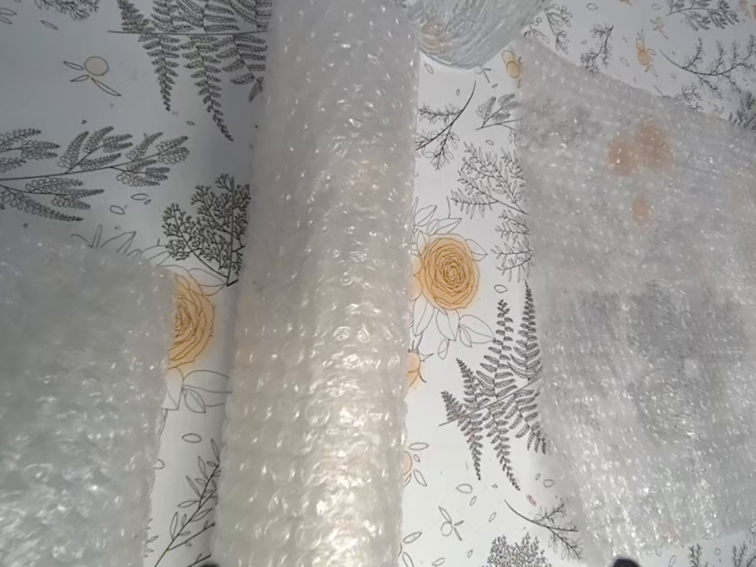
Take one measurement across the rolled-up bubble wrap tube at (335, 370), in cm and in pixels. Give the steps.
Real size ≈ 6.5 cm
Endpoints: (234, 367), (404, 373)
Size in pixels = √((404 - 234)² + (373 - 367)²) = 170 px
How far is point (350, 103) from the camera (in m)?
0.211
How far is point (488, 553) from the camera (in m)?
0.287
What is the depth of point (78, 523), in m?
0.146
